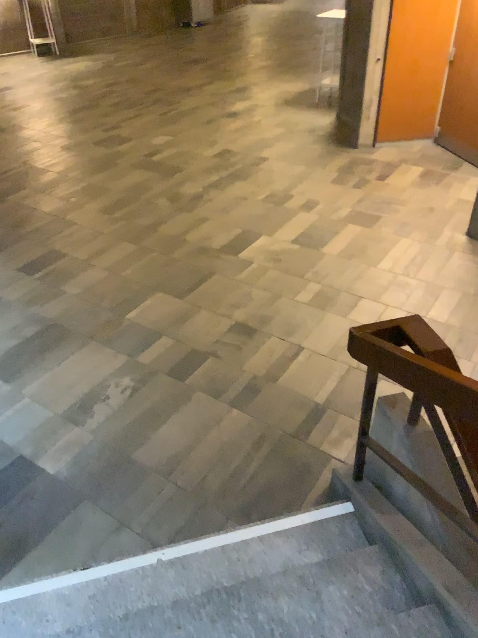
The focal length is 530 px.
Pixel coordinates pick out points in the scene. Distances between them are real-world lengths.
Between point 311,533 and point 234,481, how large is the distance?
0.54 metres

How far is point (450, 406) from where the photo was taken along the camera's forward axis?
5.17ft

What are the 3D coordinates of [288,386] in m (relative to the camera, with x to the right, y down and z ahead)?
(0.32, 0.46, 3.28)

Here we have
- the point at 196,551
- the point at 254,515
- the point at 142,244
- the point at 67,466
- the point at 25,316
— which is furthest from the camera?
the point at 142,244

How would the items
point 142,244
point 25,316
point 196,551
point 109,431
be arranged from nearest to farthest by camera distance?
point 196,551
point 109,431
point 25,316
point 142,244

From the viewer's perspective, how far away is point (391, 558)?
6.80ft

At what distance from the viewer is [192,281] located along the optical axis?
425 centimetres

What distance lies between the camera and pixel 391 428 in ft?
7.78

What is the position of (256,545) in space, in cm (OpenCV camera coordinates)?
(8, 102, 231)

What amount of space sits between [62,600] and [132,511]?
0.53m

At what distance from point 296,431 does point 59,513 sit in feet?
4.28

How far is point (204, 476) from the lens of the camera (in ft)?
9.05

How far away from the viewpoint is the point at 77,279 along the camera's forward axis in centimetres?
432

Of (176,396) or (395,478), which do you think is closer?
(395,478)

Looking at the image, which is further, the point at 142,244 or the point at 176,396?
the point at 142,244

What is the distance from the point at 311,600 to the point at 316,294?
2445 millimetres

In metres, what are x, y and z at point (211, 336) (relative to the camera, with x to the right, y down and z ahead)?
(-0.18, 0.17, 3.68)

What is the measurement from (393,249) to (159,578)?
11.0 ft

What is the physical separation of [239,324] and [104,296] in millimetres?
1111

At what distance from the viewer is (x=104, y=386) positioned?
10.8 ft

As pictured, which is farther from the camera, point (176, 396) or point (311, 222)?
point (311, 222)

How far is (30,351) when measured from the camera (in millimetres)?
3592

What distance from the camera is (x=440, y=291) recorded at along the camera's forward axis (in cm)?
404
